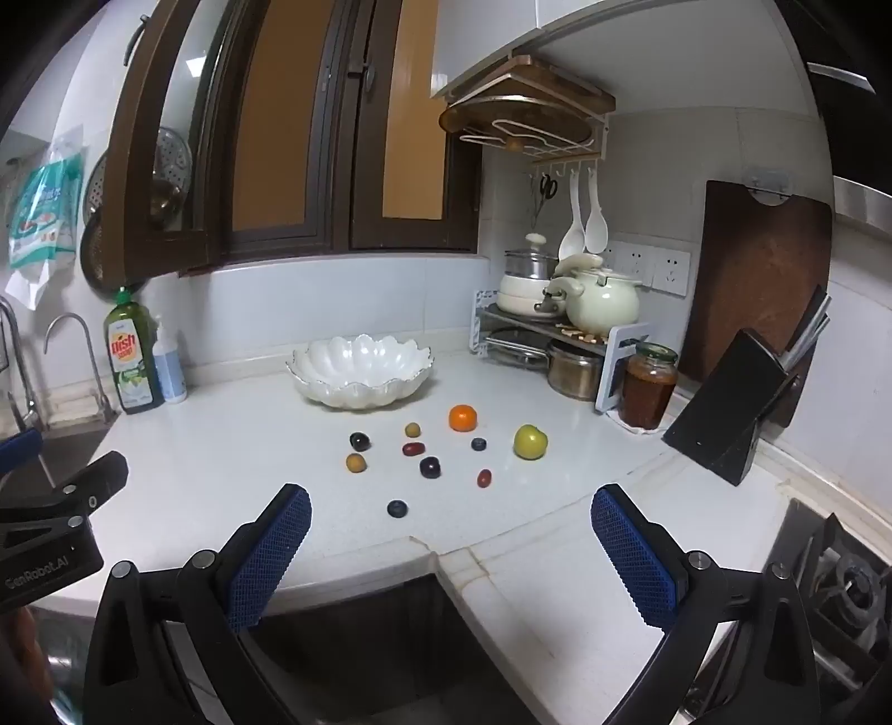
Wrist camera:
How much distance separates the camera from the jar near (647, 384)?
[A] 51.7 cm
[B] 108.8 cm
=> A
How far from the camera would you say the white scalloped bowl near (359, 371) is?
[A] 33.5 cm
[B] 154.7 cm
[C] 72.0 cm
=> C
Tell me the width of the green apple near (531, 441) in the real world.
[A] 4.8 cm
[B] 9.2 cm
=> A
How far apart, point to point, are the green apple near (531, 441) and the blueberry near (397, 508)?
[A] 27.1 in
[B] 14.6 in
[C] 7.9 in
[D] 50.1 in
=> C
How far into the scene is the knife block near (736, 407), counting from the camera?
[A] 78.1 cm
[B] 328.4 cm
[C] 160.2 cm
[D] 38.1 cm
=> D
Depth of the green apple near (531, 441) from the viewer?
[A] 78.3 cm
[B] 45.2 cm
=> B
